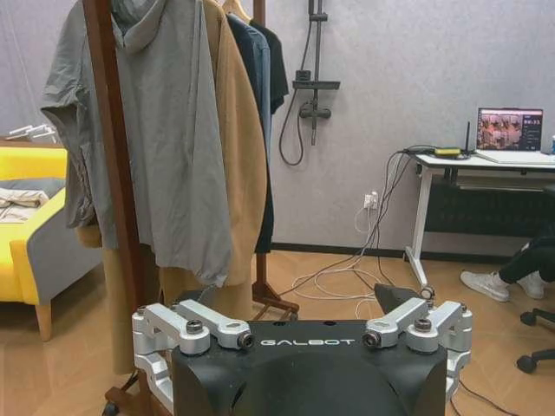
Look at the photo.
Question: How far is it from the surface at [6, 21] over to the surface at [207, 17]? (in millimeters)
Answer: 2295

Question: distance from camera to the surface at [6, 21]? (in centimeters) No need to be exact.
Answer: 215

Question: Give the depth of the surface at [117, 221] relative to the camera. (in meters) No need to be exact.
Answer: 0.81

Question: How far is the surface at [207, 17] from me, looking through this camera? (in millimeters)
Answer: 700

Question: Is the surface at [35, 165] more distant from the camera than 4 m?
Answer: no

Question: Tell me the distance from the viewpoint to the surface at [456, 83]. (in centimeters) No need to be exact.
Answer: 193

